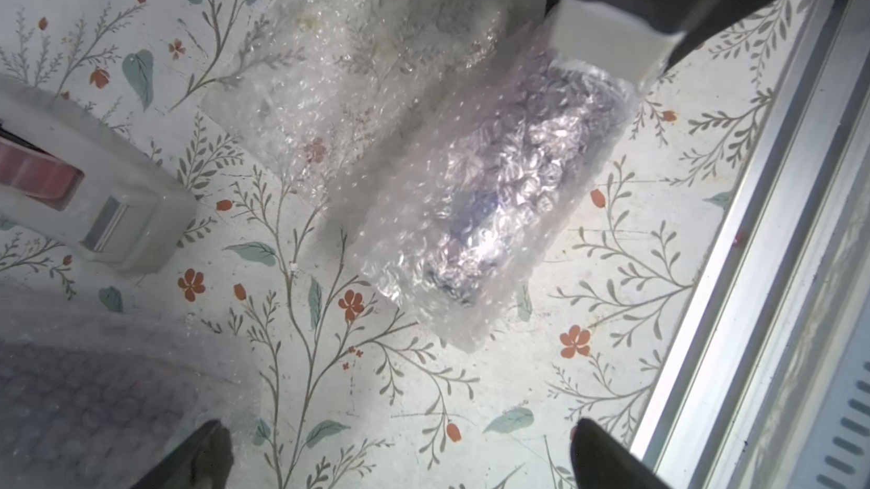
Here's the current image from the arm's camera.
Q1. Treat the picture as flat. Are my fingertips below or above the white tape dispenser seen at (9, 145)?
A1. The fingertips appear below the white tape dispenser seen at (9, 145) in the picture.

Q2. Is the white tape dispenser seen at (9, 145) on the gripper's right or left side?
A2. That's left.

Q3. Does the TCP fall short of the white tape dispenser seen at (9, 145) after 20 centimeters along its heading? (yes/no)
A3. no

